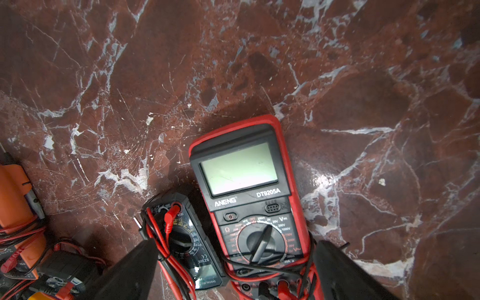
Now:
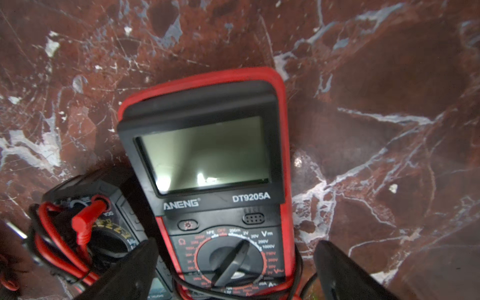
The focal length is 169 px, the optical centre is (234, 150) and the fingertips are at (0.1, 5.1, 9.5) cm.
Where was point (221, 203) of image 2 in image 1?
[250, 198]
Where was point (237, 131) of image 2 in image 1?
[255, 152]
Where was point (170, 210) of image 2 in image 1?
[218, 207]
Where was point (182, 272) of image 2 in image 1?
[228, 254]
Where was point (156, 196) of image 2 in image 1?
[210, 197]
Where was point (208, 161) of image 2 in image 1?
[240, 172]
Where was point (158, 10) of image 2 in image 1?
[205, 93]
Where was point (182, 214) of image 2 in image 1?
[226, 208]
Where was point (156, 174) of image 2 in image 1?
[210, 184]
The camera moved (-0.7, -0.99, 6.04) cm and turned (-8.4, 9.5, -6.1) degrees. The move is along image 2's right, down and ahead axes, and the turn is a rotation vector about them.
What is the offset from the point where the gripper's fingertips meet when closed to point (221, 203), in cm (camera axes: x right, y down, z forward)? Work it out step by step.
Same point in image 1: (250, 198)
Lens distortion: small
Corrected for the turn = (250, 198) rotated by (8.4, -9.5, 6.1) degrees = (218, 172)
Disparity in y = 172 - 203 = -31 px
Pixels from centre = 172 - 150 = 22 px
Depth = (focal length × move down - pixels from centre × move ahead) / disparity = (169 × (-0.99) - 22 × 6.04) / (-31) = (-167.31 - 132.88) / (-31) = -300.19 / (-31) = 9.7 cm
Right of the camera ≈ -0.7 cm
Down from the camera ≈ 2.8 cm
Offset = (right, down, depth) - fingertips = (-0.7, 2.8, 9.7) - (0.1, 5.1, 9.5) = (-0.8, -2.3, 0.2) cm
Between the fingers? no
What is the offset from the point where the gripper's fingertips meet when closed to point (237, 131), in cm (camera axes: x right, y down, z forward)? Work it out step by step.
Same point in image 1: (255, 152)
Lens distortion: small
Corrected for the turn = (255, 152) rotated by (8.4, -9.5, 6.1) degrees = (228, 128)
Disparity in x = 228 - 237 = -9 px, too small to triangulate
Depth ≈ 8.0 cm
Right of the camera = (x - centre x) × depth / focal length = (237 - 234) × 8.0 / 169 = 0.1 cm
Down from the camera = (y - centre y) × depth / focal length = (131 - 150) × 8.0 / 169 = -0.9 cm
Offset = (right, down, depth) - fingertips = (0.1, -0.9, 8.0) - (0.1, 5.1, 9.5) = (0.0, -6.0, -1.5) cm
Between the fingers? no
